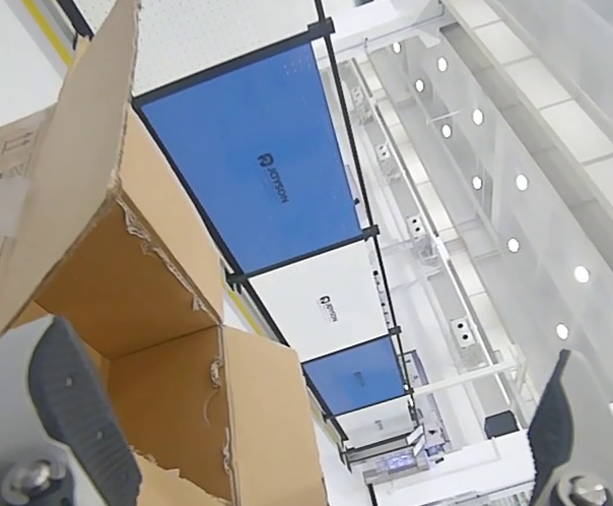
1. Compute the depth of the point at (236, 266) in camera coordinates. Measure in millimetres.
The camera is 3670 millimetres from the point at (236, 266).
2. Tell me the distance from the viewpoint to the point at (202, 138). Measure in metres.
The depth is 2.866 metres.
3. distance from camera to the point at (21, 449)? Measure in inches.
Roughly 3.1 inches from the viewpoint.
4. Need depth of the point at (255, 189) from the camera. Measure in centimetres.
About 320.2 centimetres from the camera.
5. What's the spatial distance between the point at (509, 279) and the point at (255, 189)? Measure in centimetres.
Around 539.7 centimetres, point to point.
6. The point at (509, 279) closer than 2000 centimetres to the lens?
yes
